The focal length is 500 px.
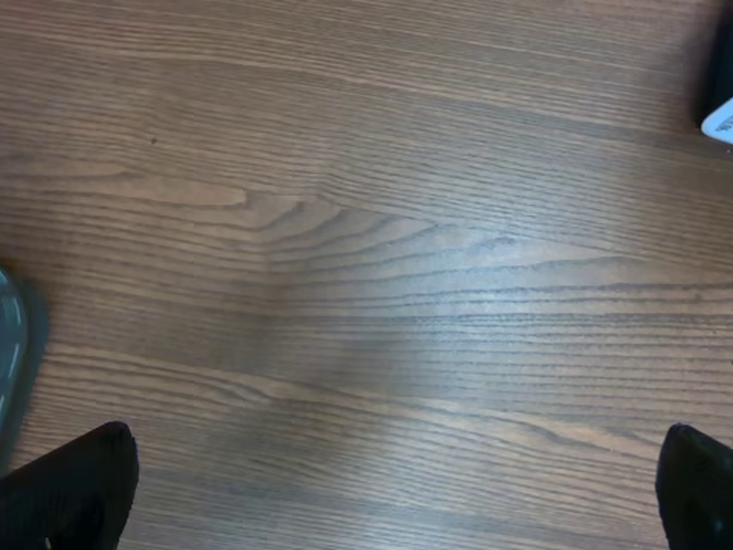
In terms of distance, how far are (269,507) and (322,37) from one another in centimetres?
32.8

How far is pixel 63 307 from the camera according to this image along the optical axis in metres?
0.343

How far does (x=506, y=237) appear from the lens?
1.129ft

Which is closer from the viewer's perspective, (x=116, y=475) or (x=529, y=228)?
(x=116, y=475)

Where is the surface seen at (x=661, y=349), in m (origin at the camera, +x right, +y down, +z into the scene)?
(0.209, 0.052, 0.338)

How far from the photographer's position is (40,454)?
0.337 meters

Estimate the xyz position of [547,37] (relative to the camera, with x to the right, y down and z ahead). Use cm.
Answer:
(13.2, -17.3, 35.3)

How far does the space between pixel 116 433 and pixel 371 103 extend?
0.304 meters

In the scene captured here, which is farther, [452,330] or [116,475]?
[452,330]

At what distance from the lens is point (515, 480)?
334 millimetres

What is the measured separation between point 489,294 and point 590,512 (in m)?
0.166

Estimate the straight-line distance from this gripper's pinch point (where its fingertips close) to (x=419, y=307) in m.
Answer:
0.249

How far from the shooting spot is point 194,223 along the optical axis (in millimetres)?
346

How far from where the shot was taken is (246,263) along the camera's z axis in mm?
344

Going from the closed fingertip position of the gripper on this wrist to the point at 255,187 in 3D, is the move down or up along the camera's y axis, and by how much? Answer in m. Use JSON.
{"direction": "up", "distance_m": 0.095}

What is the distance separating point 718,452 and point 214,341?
0.310m

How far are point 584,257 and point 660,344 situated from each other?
0.269 feet

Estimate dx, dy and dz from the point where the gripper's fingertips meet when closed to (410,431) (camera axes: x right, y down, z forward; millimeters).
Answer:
(26, 73, 241)

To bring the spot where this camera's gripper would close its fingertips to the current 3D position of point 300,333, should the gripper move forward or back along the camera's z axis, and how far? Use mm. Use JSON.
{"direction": "forward", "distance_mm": 246}

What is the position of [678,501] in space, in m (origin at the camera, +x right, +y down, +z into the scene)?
(0.053, 0.038, 0.080)

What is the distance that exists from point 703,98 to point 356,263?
0.282 meters

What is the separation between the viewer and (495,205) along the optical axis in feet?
1.134

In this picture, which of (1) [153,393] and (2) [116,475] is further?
(1) [153,393]

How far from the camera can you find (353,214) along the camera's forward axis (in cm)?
34.6

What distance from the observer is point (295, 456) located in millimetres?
336
